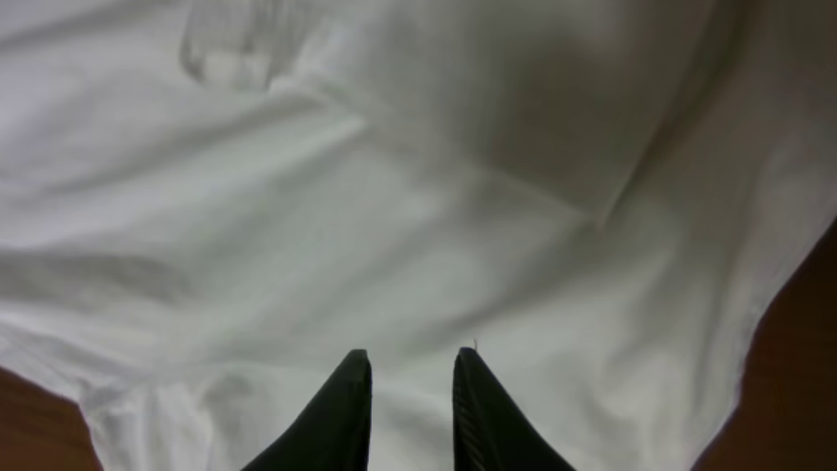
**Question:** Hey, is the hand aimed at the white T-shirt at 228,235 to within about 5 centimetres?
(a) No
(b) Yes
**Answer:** (a) No

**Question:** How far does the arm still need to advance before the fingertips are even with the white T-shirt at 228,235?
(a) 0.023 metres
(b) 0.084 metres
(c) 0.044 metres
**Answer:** (b) 0.084 metres

